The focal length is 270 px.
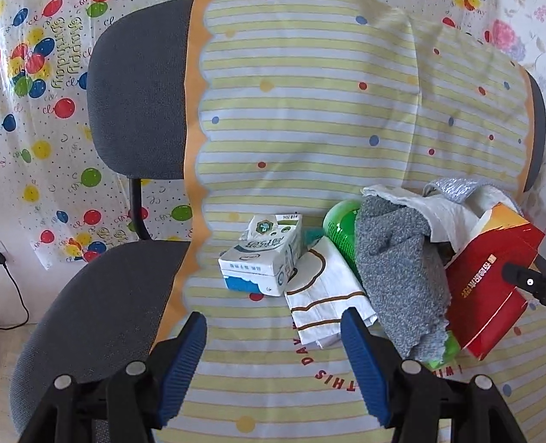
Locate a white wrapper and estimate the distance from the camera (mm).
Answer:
[326, 297], 244 mm

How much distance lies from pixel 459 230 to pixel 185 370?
260 millimetres

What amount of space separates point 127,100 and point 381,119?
32.8 centimetres

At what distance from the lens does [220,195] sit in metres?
0.34

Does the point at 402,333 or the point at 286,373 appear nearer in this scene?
the point at 402,333

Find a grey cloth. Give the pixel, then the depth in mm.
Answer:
(398, 271), 192 mm

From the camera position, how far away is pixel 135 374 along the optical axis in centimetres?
6.4

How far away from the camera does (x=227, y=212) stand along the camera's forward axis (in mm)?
362

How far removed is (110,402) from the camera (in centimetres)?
5.0

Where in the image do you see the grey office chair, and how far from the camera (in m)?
(131,89), 0.289 m

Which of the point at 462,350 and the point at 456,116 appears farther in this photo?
the point at 456,116

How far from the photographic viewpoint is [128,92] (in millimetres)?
290

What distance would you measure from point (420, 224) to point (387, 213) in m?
0.04

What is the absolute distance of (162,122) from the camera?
12.08 inches

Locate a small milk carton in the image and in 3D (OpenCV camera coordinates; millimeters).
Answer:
[263,259], at (-10, 37, 257)

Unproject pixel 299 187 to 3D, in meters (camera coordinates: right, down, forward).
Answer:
(0.035, -0.045, 0.343)

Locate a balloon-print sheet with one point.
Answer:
(36,68)

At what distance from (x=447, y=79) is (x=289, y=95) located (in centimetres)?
23.8

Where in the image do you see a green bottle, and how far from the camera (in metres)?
(340, 223), 0.294 metres

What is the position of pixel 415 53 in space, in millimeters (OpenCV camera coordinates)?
(187, -231, 264)

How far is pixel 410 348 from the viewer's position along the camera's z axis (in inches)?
6.29

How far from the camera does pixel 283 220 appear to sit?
0.33 meters

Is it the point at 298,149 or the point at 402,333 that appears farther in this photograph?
the point at 298,149
